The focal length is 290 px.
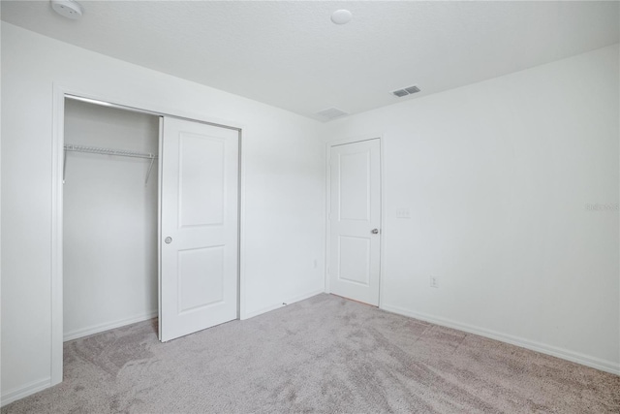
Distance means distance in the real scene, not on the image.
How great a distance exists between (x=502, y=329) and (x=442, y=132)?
6.49 feet

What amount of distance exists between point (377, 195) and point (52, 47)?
126 inches

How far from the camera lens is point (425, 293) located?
10.3 feet

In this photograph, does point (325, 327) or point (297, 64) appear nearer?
point (297, 64)

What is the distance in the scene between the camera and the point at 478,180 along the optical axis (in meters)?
2.78

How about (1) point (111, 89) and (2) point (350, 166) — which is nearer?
(1) point (111, 89)

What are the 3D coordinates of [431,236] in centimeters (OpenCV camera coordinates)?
(131, 31, 309)

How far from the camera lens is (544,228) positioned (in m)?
2.44

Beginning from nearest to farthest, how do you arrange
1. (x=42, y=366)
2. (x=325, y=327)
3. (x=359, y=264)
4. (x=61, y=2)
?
(x=61, y=2) < (x=42, y=366) < (x=325, y=327) < (x=359, y=264)

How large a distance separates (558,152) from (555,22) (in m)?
1.01

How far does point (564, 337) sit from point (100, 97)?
417 cm

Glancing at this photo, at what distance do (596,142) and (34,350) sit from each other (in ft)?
14.3

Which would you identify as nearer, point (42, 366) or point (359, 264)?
point (42, 366)

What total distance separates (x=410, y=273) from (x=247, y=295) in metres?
1.85

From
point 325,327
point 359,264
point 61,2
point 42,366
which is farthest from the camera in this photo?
point 359,264

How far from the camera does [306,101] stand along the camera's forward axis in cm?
329

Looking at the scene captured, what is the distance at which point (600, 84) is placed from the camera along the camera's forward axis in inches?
86.7

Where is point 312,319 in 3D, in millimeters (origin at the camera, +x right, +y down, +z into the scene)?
(26, 1228, 3141)

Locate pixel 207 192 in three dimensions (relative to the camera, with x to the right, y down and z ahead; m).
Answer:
(-1.04, -0.15, 2.94)

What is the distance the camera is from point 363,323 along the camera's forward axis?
3041 millimetres

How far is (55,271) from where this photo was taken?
2.03 metres

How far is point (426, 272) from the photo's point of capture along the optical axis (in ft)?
10.3

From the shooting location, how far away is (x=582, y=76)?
2270mm
